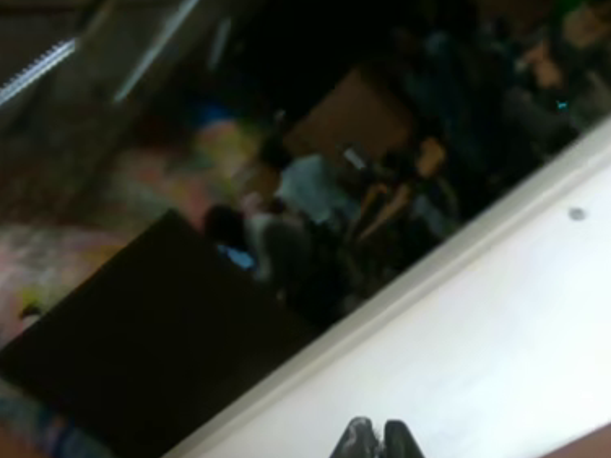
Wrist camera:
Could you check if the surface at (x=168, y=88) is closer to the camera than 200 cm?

nope

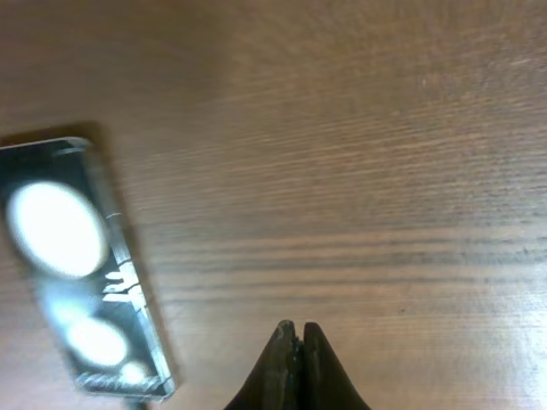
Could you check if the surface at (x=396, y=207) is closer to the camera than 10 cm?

nope

